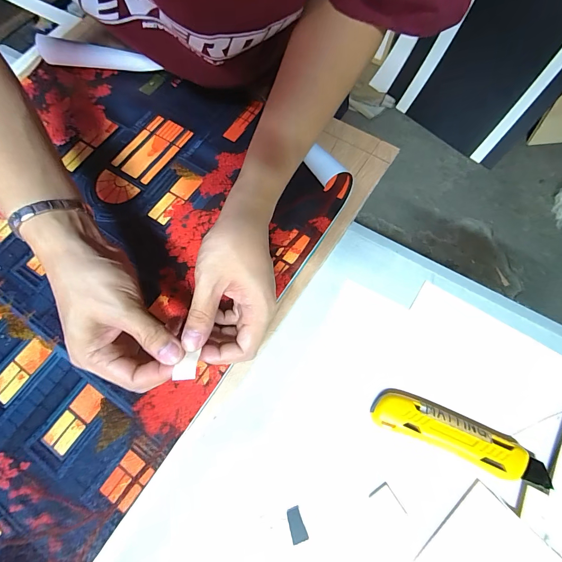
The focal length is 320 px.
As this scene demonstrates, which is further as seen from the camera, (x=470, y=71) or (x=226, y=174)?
(x=470, y=71)

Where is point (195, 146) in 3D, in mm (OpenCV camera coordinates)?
(-110, -174, 412)

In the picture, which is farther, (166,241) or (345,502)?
(166,241)

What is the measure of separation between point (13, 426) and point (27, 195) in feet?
0.733

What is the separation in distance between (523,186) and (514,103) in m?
0.313

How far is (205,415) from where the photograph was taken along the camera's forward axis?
0.992 ft

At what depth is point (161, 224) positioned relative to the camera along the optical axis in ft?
1.238

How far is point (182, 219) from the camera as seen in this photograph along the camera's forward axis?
376mm

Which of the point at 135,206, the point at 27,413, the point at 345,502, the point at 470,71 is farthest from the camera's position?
the point at 470,71

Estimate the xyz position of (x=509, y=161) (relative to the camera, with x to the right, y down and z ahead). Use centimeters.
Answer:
(92.0, -48.2, 126.2)

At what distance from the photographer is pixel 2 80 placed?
0.259m

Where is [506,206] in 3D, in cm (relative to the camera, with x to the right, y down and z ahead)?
(86.0, -28.4, 119.6)

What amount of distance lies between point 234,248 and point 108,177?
0.848 feet

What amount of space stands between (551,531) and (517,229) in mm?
1178

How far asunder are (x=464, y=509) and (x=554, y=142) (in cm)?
151.9

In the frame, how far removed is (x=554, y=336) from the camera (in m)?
0.316

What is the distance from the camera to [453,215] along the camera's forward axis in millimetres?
1190

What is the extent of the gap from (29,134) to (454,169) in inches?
55.21

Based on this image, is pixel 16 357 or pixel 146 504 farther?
pixel 16 357

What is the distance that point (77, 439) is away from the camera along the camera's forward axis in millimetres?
301

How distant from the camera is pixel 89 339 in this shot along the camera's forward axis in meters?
0.233

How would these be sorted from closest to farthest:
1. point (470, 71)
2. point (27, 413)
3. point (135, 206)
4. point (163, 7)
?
point (163, 7) → point (27, 413) → point (135, 206) → point (470, 71)

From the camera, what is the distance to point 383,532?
27.1 cm
